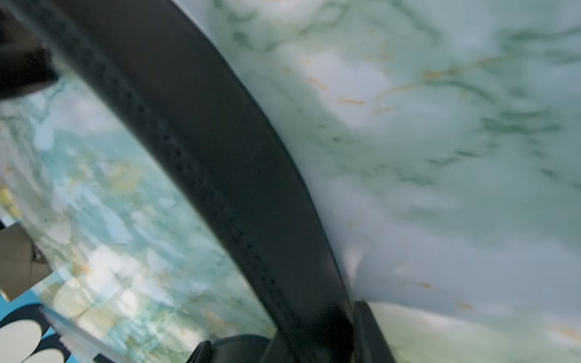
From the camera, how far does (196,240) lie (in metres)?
0.14

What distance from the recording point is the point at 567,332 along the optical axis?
6.8cm

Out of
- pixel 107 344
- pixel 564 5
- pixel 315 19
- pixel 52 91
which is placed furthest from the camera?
pixel 107 344

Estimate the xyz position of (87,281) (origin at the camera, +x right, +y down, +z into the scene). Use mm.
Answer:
(-186, 85, 283)

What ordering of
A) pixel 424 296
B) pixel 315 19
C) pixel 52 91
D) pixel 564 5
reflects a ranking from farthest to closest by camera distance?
pixel 52 91 > pixel 424 296 > pixel 315 19 > pixel 564 5

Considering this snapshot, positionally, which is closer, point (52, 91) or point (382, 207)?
point (382, 207)

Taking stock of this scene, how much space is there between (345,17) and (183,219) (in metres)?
0.11

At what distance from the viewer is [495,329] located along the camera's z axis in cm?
7.9

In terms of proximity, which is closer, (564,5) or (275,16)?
(564,5)

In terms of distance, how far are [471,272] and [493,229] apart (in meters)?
0.01

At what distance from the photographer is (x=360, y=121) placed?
0.07m

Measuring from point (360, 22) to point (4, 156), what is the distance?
29.1 cm

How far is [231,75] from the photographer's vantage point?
8.1 centimetres

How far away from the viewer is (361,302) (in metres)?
0.09

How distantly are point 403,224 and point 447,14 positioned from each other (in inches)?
2.03

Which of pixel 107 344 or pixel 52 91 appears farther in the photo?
pixel 107 344

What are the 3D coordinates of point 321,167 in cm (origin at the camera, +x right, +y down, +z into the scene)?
(1.0, -0.4, 8.4)

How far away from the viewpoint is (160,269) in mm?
182

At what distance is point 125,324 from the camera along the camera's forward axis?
288 mm

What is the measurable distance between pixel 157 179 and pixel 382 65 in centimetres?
11.3

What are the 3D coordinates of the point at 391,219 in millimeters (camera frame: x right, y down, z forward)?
(30, 11, 80)

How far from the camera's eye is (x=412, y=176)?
2.75 inches

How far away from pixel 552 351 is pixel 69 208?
27.1 centimetres
